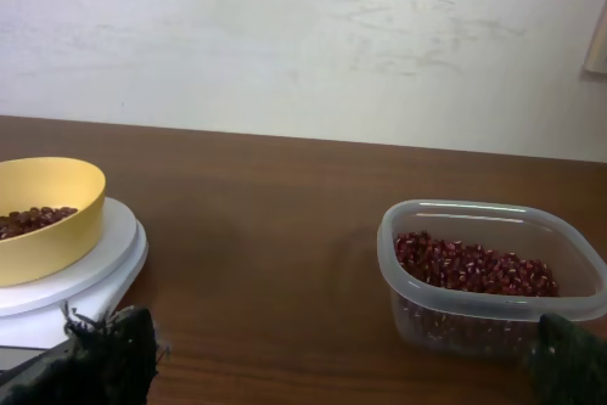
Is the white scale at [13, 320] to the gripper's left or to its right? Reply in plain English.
Left, no doubt.
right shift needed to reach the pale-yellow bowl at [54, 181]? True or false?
false
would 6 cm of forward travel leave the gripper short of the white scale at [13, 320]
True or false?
true
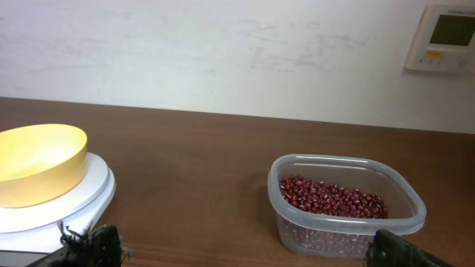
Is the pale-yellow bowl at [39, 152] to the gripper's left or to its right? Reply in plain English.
Left, no doubt.
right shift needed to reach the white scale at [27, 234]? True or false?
false
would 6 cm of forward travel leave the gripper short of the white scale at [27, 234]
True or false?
true
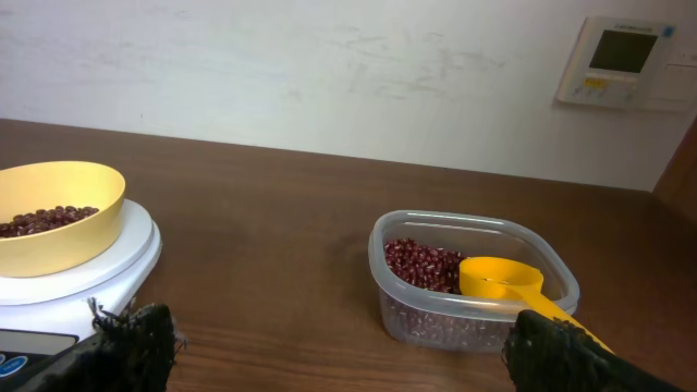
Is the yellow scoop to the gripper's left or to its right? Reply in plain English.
Right, no doubt.
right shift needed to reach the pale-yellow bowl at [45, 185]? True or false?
false
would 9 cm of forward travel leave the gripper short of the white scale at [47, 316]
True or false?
true
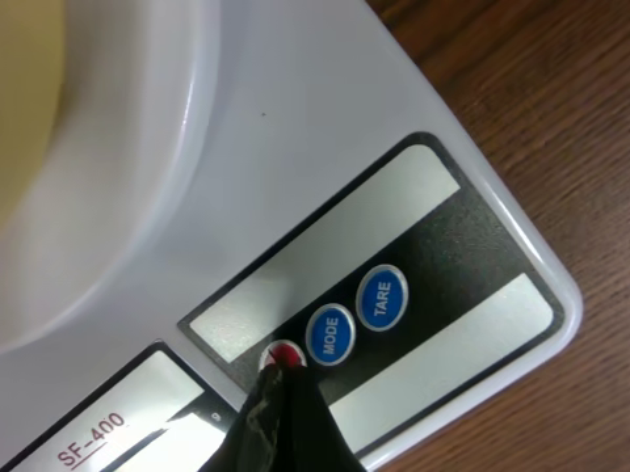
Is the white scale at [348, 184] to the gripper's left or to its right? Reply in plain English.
Right, no doubt.
